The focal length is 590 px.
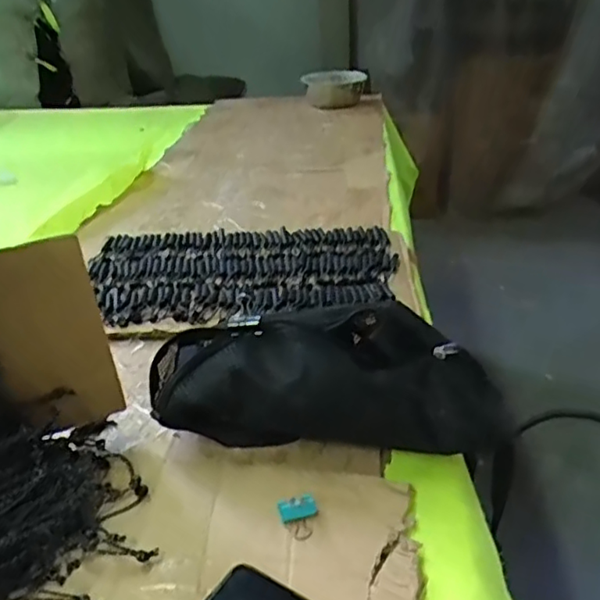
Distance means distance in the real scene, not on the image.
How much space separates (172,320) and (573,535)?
1.44 meters

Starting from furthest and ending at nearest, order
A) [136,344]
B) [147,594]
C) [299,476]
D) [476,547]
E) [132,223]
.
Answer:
[132,223] > [136,344] > [299,476] > [476,547] > [147,594]

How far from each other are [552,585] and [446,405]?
56.06 inches

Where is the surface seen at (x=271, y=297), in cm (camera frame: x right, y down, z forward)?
(-3.2, -0.3, 67.3)

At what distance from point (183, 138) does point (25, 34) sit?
1.00 meters

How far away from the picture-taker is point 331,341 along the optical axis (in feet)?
1.48

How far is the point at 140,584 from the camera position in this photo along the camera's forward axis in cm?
37.3

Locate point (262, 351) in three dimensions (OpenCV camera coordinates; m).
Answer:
(-0.029, 0.039, 0.448)

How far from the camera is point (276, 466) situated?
46.1cm

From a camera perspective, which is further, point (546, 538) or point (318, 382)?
point (546, 538)

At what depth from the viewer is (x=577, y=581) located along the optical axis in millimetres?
1554

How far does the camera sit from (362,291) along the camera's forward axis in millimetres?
672

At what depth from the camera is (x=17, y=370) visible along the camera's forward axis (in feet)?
1.46

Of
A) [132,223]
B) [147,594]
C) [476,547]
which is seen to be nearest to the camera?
[147,594]

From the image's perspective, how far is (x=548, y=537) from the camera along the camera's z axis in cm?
161.2

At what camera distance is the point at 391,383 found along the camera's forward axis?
449 millimetres

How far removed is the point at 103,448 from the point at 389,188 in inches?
26.71

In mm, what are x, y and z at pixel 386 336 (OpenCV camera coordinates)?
(67, 28, 458)

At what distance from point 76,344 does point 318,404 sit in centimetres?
19.3

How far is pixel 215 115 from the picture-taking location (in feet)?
5.13

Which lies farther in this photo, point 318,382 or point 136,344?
point 136,344

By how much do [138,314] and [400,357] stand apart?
0.32 metres

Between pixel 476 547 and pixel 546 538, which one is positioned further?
pixel 546 538
